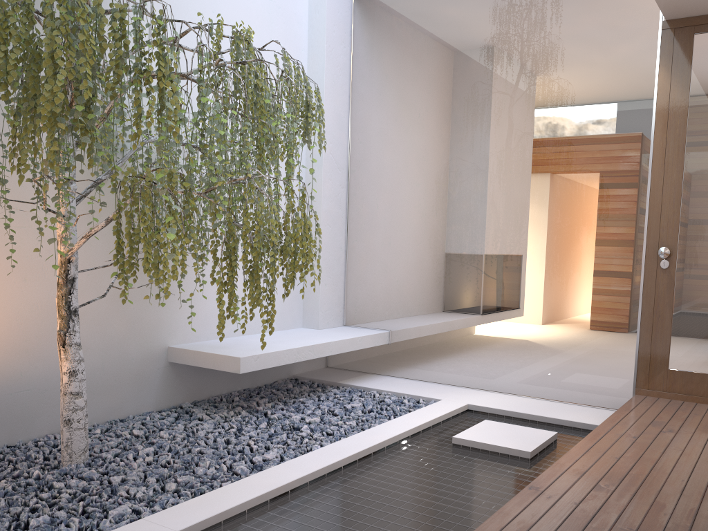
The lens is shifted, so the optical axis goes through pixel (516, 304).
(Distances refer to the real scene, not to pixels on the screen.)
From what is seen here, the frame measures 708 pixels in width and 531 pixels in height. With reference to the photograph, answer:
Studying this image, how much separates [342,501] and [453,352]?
209cm

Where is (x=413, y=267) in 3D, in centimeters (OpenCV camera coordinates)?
(-85, -30, 472)

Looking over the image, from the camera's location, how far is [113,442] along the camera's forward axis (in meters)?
3.14

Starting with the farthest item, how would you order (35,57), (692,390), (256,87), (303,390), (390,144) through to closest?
(390,144)
(303,390)
(692,390)
(256,87)
(35,57)

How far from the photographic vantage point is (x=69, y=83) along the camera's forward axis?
257 centimetres

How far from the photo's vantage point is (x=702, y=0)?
3.44 meters

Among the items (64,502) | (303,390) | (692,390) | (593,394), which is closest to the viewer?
(64,502)

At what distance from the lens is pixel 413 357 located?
477cm

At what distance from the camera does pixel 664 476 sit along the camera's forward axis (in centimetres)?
252

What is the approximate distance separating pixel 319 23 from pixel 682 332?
3.71 m

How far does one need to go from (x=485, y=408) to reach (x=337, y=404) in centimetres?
104

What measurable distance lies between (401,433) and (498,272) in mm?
1488

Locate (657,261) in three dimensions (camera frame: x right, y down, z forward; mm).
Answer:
(927, -291, 3868)

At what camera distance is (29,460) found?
294 cm

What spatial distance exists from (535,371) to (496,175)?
1.50 m

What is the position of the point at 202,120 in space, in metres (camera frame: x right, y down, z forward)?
(-1.34, -0.78, 2.45)

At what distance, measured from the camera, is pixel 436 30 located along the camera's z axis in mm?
4495

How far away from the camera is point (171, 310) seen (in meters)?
3.84

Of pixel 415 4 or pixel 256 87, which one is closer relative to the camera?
pixel 256 87

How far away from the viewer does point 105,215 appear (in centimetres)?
342

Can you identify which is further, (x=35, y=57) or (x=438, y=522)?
(x=438, y=522)

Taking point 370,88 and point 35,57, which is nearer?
point 35,57

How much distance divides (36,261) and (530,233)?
2.92 metres
